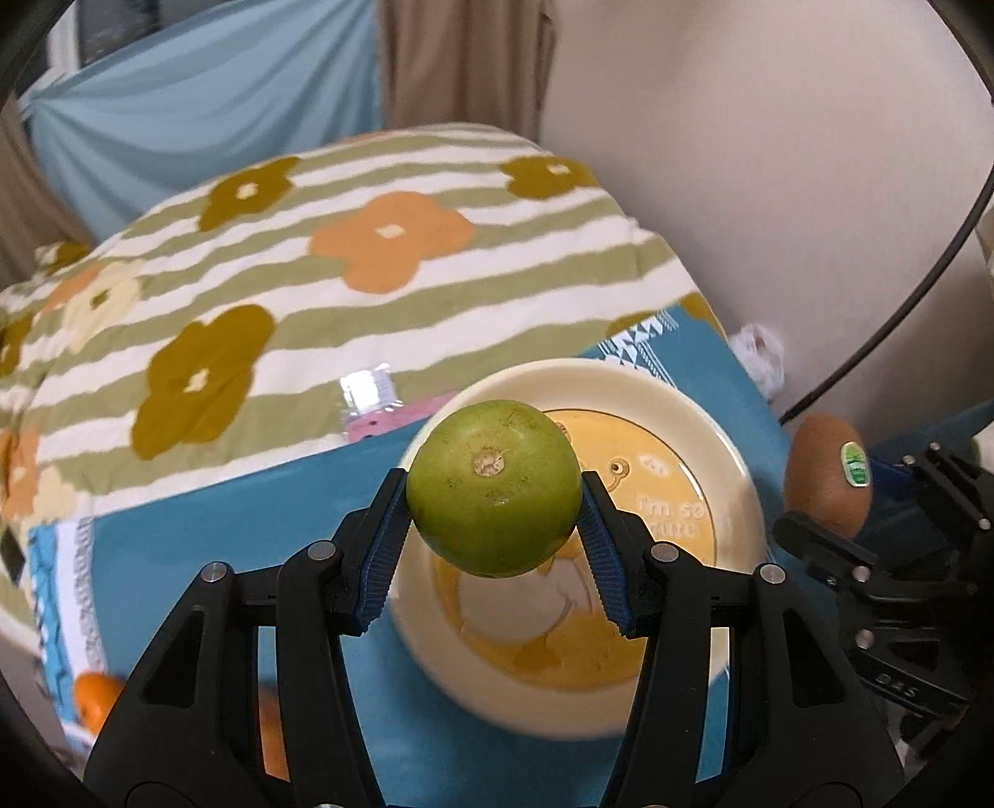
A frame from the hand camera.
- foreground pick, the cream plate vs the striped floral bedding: The cream plate
